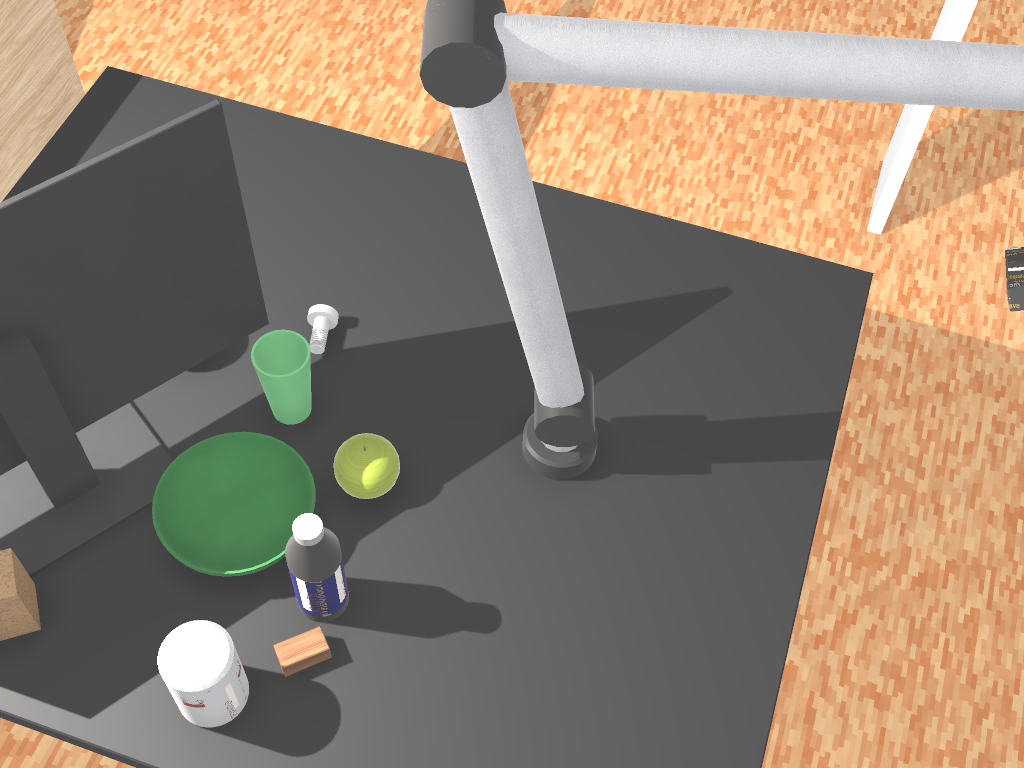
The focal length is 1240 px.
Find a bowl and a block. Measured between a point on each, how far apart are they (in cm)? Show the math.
Bowl: pixel (232, 503), depth ≈ 142.6 cm
Block: pixel (302, 651), depth ≈ 130.5 cm
Gap across the image ≈ 17.5 cm
Depth gap = 142.6 − 130.5 = 12.1 cm
Total distance = √(gap across the image² + depth gap²) = √(17.5² + 12.1²) = 21.3 cm
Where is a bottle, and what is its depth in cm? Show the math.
Pixel: (316, 569)
Opposite edges: (290, 574), (342, 561)
Apparent span = √((342 − 290)² + (574 − 561)²) = 54 px
Real span ≈ 5.4 cm
Depth = focal length × real span / apparent span = 1240 × 5.4 / 54 = 124.0 cm
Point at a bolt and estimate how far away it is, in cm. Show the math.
Pixel: (321, 325)
Opposite edges: (323, 304), (323, 352)
Apparent span = 352 − 304 = 48 px
Real span ≈ 6.2 cm
Depth = focal length × real span / apparent span = 1240 × 6.2 / 48 = 160.2 cm
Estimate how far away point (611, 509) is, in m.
1.442
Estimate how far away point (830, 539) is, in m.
2.461
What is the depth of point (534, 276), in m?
1.183
